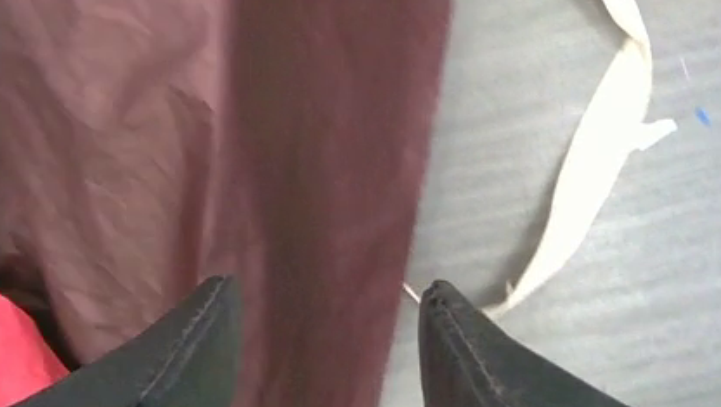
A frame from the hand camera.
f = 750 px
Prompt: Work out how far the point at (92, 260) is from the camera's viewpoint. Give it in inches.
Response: 10.6 in

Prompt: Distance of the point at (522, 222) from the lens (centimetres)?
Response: 33.9 cm

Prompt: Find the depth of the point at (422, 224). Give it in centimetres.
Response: 34.1 cm

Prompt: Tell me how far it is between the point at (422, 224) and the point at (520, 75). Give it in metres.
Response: 0.080 m

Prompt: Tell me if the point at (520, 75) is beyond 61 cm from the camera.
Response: no

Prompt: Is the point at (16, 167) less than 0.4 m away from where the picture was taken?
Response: yes

